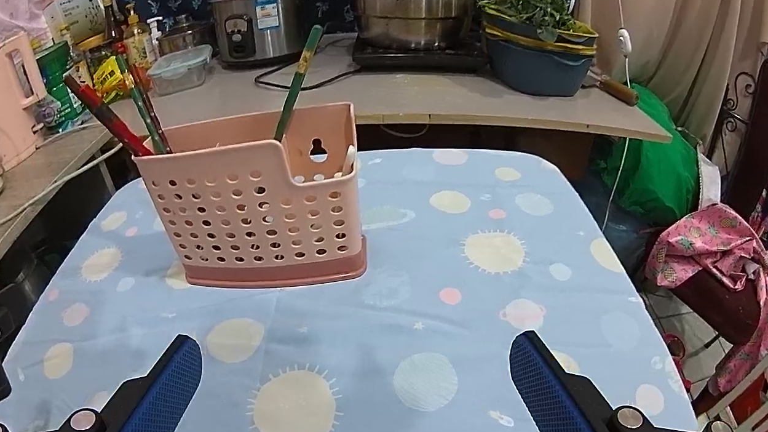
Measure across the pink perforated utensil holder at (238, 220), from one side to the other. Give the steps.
True size ≈ 15.9 cm
Edge pixels: (241, 115), (263, 286)
Apparent size = √((263 - 241)² + (286 - 115)²) = 172 px
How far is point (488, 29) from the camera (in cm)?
61.9
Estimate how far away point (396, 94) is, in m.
0.631
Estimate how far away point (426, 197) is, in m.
0.440
